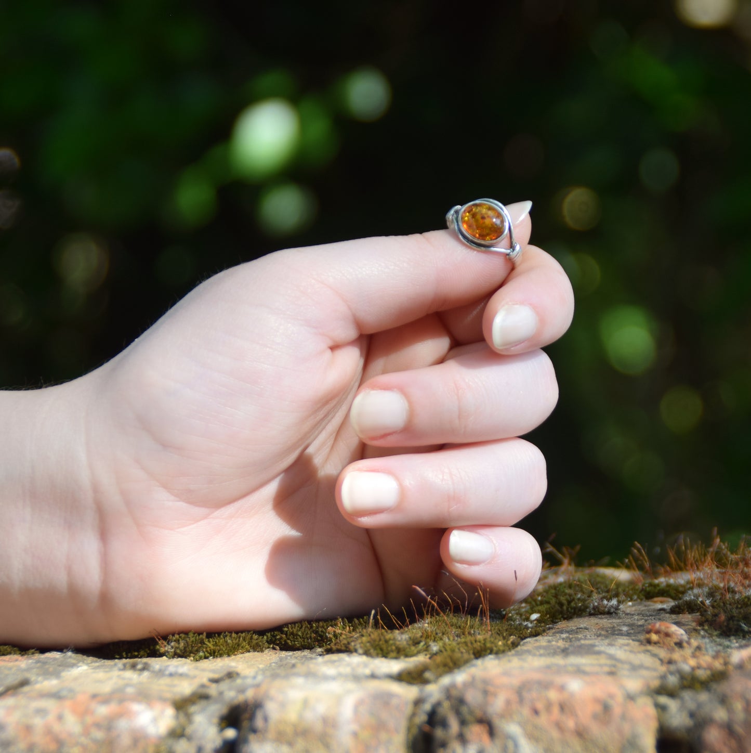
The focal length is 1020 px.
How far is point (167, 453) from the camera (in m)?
0.202
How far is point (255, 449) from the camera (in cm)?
20.6
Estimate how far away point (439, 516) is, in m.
0.207
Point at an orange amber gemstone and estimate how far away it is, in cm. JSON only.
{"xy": [483, 221], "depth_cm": 21.1}
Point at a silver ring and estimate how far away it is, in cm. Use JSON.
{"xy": [485, 226], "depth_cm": 21.1}
